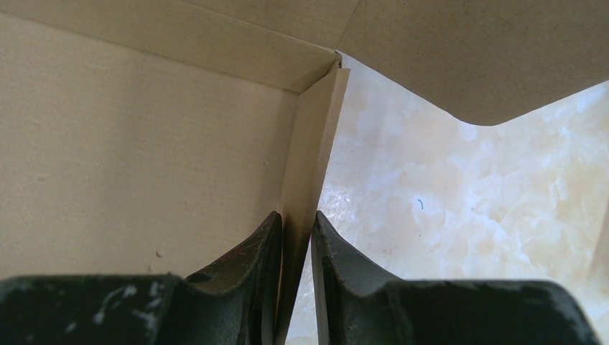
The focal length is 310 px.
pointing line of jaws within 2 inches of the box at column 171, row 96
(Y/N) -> N
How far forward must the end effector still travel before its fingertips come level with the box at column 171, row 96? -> 56 millimeters
